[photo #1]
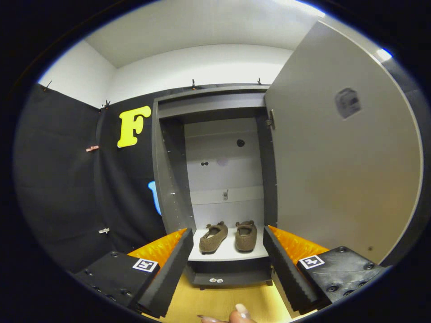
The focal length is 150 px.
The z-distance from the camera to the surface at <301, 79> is 18.3 cm.
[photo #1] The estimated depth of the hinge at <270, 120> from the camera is 36.8 cm.
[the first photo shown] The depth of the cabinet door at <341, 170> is 13.6 cm.
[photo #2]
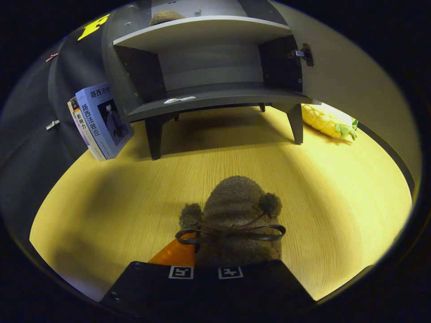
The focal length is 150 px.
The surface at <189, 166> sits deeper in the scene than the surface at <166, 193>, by 5.3 cm.
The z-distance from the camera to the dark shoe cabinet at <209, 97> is 22.2 cm.
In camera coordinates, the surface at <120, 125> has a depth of 37.9 cm.
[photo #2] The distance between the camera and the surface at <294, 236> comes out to 14.3 cm.
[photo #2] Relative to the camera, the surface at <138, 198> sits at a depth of 21.4 cm.
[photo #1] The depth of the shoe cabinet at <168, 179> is 45.6 cm.
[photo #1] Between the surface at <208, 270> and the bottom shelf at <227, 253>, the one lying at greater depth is the surface at <208, 270>.
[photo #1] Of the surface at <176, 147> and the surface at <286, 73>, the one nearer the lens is the surface at <286, 73>.
